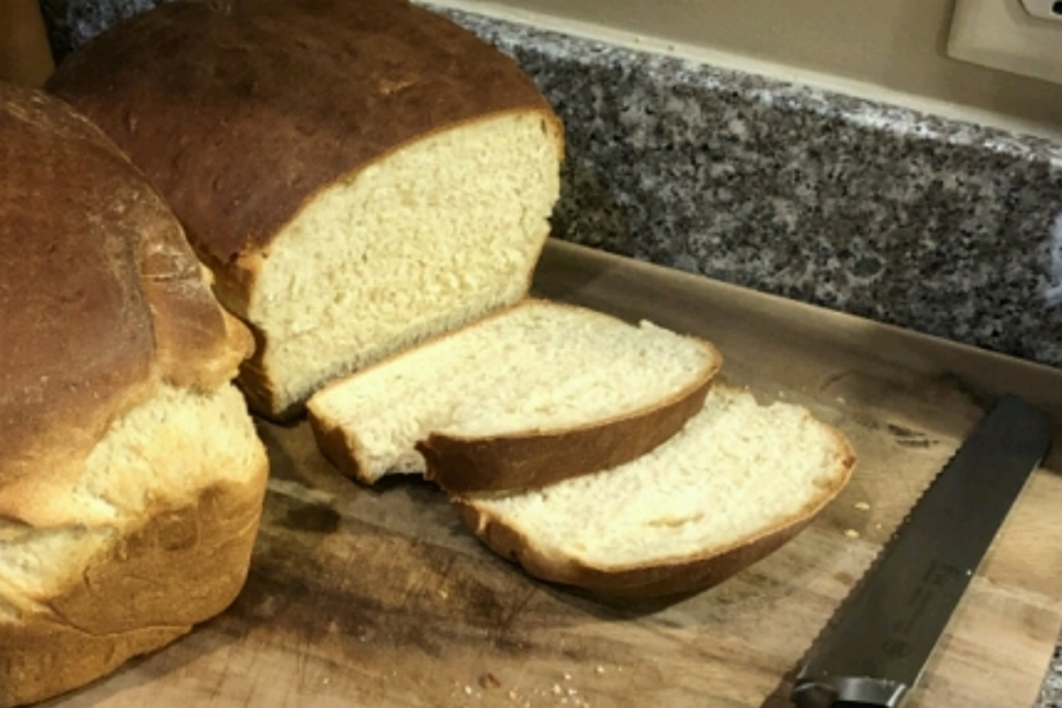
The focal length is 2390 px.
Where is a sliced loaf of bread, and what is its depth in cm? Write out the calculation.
Position in the image: (328, 167)
Edge pixels: (95, 38), (531, 276)
Apparent size = √((531 - 95)² + (276 - 38)²) = 497 px
Real size ≈ 19.4 cm
Distance from the camera = focal length · real size / apparent size = 2390 · 19.4 / 497 = 93.3 cm
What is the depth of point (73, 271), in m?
0.795
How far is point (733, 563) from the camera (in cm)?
85.2
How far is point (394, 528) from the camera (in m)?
0.890
